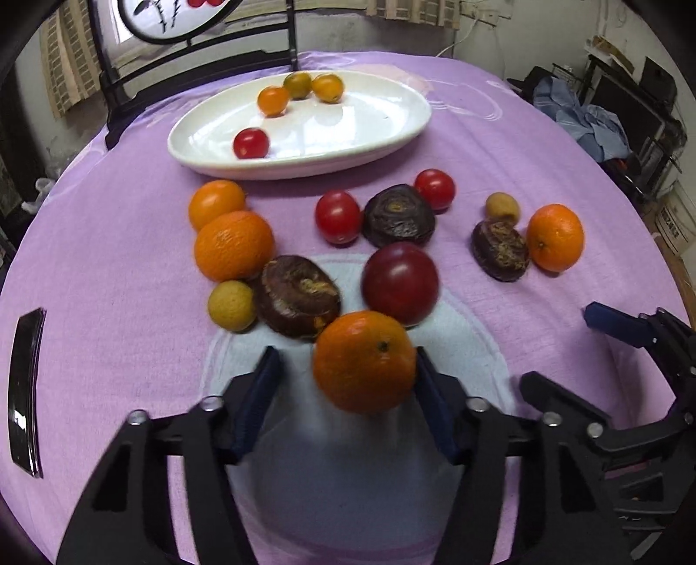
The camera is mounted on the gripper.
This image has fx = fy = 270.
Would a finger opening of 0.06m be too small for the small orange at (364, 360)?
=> no
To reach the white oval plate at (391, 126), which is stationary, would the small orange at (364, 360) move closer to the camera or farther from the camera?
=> farther
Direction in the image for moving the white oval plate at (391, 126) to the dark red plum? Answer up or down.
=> down
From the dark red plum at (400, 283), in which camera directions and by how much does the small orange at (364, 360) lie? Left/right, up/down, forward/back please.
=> left: 0.016m, down: 0.028m and back: 0.017m
